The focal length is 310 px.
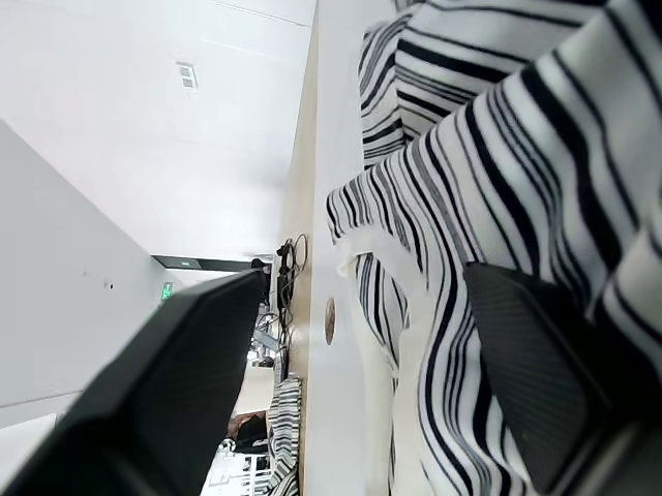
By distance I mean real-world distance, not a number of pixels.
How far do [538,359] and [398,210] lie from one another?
9.8cm

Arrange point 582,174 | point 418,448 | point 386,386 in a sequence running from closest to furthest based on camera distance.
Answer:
point 582,174
point 418,448
point 386,386

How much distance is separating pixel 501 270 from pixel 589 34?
62 mm

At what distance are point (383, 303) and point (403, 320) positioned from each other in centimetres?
3.1

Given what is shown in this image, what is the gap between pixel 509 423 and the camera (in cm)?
7.4

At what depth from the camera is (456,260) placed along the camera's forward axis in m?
0.106

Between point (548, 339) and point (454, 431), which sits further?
point (454, 431)

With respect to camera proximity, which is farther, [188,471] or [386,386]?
[386,386]

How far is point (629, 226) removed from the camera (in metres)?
0.073

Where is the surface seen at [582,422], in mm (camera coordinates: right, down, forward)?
(39, 26, 51)

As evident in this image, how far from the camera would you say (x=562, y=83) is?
0.267 ft

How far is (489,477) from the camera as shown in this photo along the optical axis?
10.5 cm

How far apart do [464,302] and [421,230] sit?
0.038 metres

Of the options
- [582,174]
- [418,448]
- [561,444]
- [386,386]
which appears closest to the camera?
[561,444]

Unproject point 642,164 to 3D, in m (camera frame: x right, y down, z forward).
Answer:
(0.068, -0.023, 0.071)

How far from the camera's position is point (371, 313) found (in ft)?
0.587

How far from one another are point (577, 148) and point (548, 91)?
18 millimetres

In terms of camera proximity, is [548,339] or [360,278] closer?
[548,339]

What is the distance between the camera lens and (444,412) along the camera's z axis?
11.0cm

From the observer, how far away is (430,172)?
0.127m

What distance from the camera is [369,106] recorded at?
0.182 m

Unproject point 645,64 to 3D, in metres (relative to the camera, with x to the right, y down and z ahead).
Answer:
(0.068, -0.045, 0.068)

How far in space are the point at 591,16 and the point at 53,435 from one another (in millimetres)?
151
